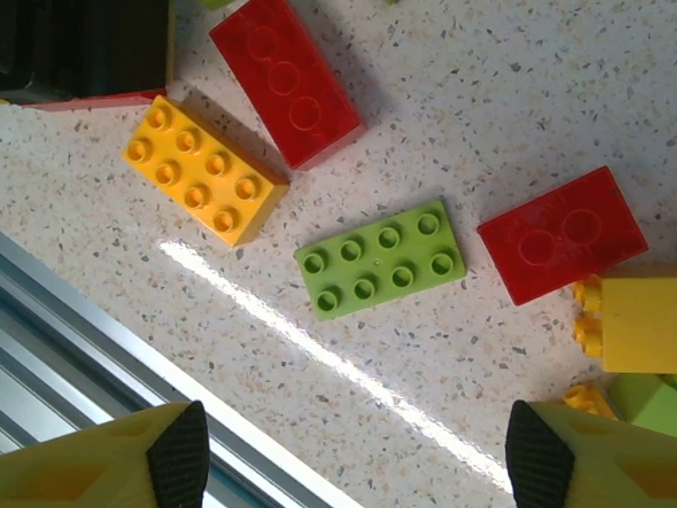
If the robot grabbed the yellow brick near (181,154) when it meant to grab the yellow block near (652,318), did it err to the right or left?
Left
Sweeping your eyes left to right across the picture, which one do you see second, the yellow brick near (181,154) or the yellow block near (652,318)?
The yellow block
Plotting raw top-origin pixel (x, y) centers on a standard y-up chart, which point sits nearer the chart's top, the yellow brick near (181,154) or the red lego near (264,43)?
The yellow brick
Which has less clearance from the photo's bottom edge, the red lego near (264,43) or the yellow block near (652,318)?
The yellow block
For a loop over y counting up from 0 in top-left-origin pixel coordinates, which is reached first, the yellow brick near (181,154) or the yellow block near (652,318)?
The yellow brick
